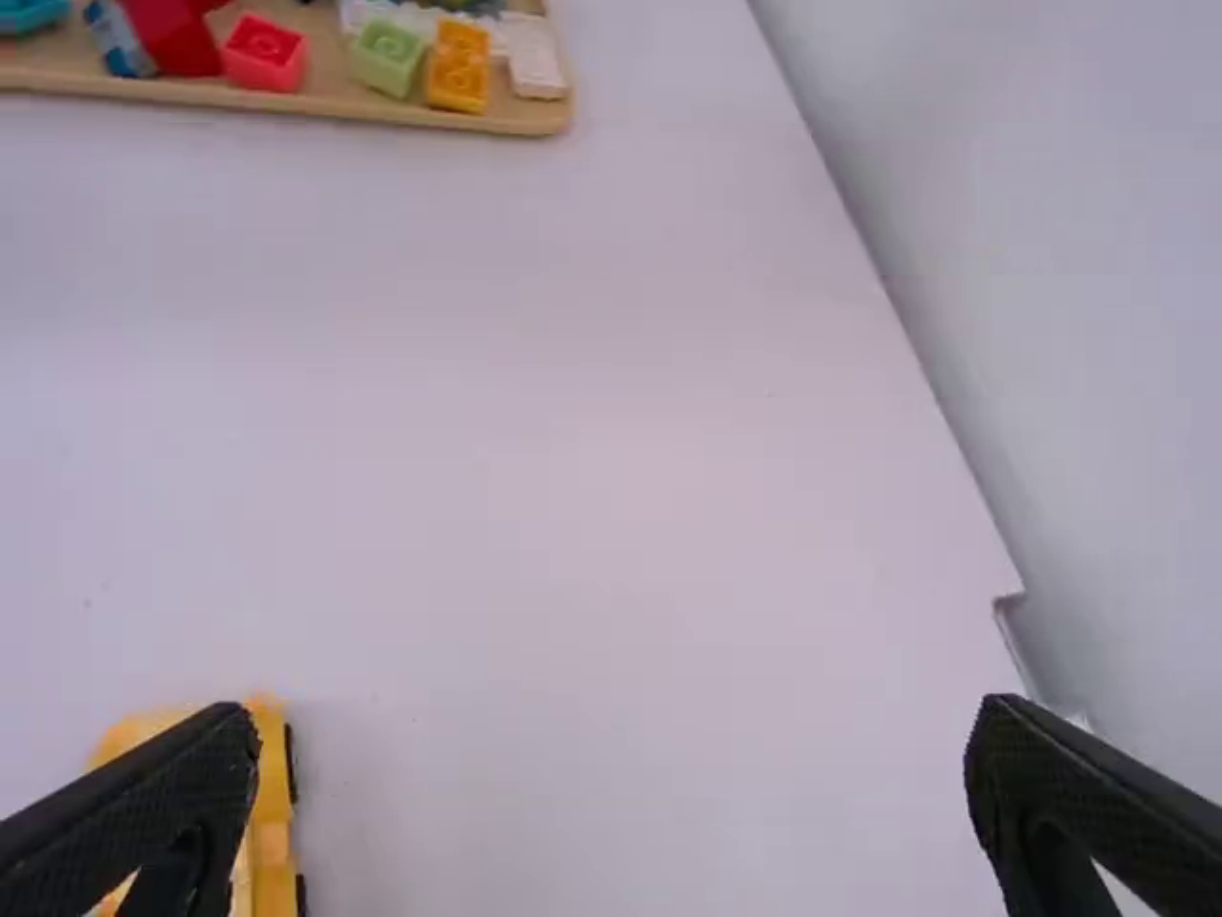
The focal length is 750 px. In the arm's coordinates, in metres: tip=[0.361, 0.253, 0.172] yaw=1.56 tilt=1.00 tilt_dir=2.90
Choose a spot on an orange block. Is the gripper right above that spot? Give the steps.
Orange block: at (455, 75)
Spot straight below the gripper: (430, 835)
Offset right in the picture ≈ -0.032 m, after correcting for the viewing angle (in raw pixels, the point is right of the landing spot)
Offset up in the picture ≈ 0.385 m
Picture right, in the arm's axes = (cos(yaw), sin(yaw)) = (cos(1.56), sin(1.56)) = (0.011, 1.000)
Picture up, in the arm's axes = (-sin(yaw), cos(yaw)) = (-1.000, 0.011)
Move = offset right * picture right + offset up * picture up = -0.032 * (0.011, 1.000) + 0.385 * (-1.000, 0.011) = (-0.385, -0.028) m
Goal = tip + move = (0.361, 0.253) + (-0.385, -0.028) = (-0.024, 0.225) m
Distance to move = sqrt((-0.385)^2 + (-0.028)^2) = 0.386 m
Lined up (within 0.02 m)? 0.386 >= 0.02, so no
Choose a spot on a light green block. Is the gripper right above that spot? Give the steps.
Light green block: at (388, 52)
Spot straight below the gripper: (430, 835)
Offset right in the picture ≈ -0.069 m
Offset up in the picture ≈ 0.388 m
Picture right, in the arm's axes = (cos(yaw), sin(yaw)) = (cos(1.56), sin(1.56)) = (0.011, 1.000)
Picture up, in the arm's axes = (-sin(yaw), cos(yaw)) = (-1.000, 0.011)
Move = offset right * picture right + offset up * picture up = -0.069 * (0.011, 1.000) + 0.388 * (-1.000, 0.011) = (-0.389, -0.065) m
Goal = tip + move = (0.361, 0.253) + (-0.389, -0.065) = (-0.028, 0.188) m
Distance to move = sqrt((-0.389)^2 + (-0.065)^2) = 0.394 m
Lined up (within 0.02 m)? 0.394 >= 0.02, so no
